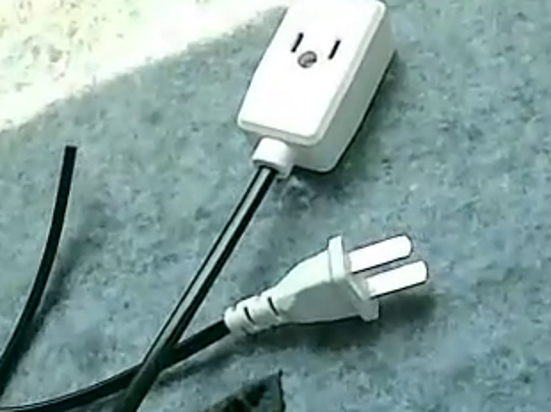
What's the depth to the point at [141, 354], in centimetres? 22.8
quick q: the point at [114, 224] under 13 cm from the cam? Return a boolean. False
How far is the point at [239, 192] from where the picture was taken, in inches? 9.5
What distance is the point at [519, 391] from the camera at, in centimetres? 18.9
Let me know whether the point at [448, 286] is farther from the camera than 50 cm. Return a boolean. False
